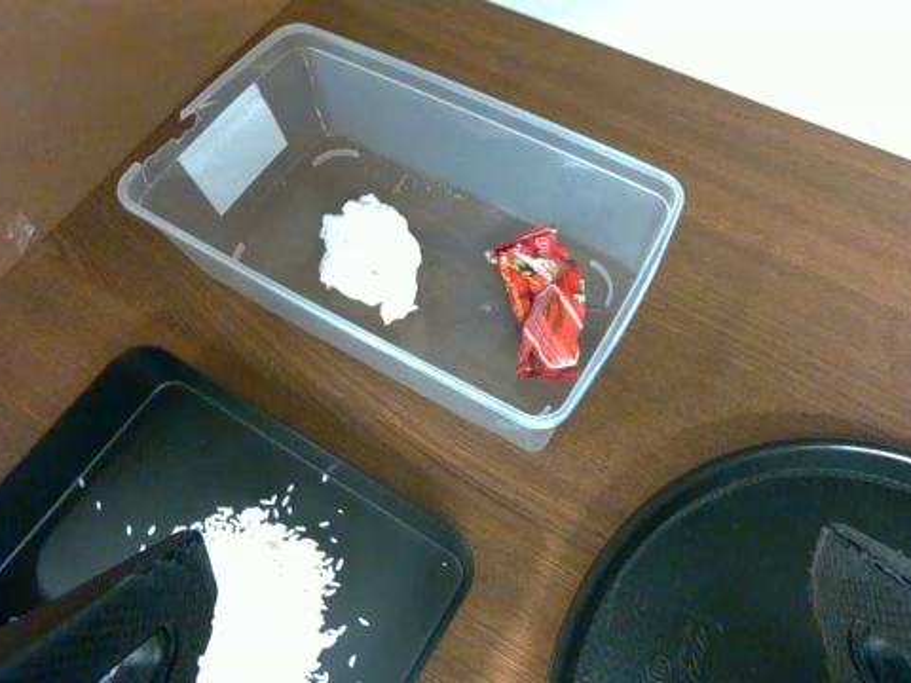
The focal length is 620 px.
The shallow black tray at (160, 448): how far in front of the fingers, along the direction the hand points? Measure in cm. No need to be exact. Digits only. 26
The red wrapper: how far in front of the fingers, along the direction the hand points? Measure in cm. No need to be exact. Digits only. 34
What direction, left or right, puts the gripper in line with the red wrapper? right
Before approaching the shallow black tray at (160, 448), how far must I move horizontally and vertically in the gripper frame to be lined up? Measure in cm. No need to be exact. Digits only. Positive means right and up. [-23, -17]
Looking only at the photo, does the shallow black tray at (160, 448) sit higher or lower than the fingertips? higher
